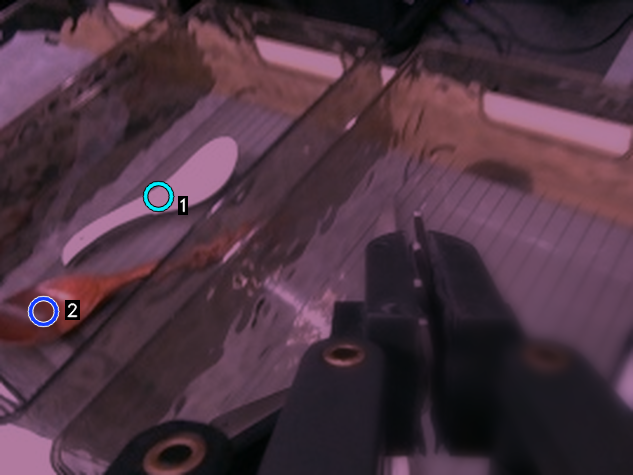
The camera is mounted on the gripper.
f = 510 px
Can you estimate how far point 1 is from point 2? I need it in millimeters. 97
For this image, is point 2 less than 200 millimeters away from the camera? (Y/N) N
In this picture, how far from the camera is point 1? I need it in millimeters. 353
